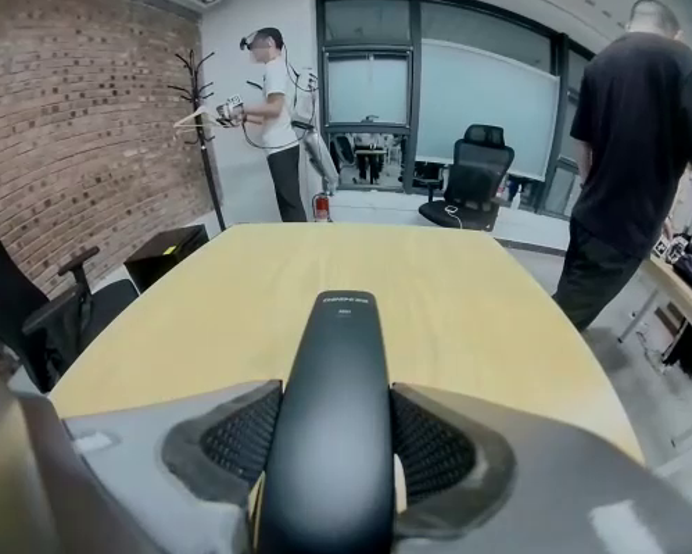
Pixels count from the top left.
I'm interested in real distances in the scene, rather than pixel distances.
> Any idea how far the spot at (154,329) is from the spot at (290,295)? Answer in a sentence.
That's roughly 15.7 centimetres.
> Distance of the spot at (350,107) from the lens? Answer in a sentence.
That's 160.4 centimetres.
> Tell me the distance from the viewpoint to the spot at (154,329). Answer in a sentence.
The depth is 16.8 centimetres.
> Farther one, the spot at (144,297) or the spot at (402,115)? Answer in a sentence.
It would be the spot at (402,115).
